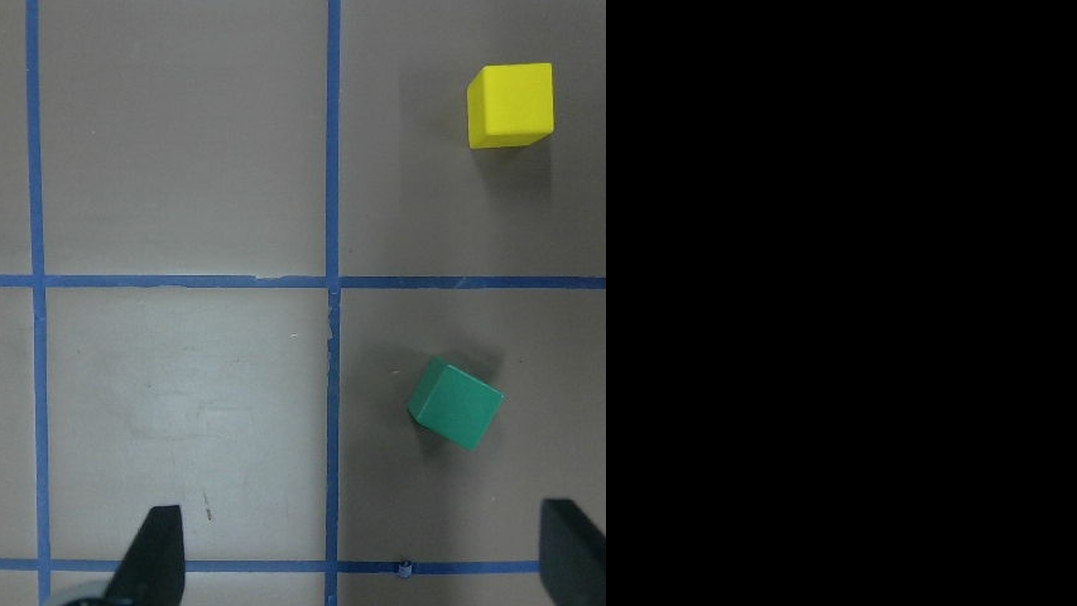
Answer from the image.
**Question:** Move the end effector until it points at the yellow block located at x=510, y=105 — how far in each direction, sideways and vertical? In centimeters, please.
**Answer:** right: 12.8 / up: 17.0

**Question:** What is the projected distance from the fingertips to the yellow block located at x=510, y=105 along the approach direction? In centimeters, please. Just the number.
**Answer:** 28.0

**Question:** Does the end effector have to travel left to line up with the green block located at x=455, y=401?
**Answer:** no

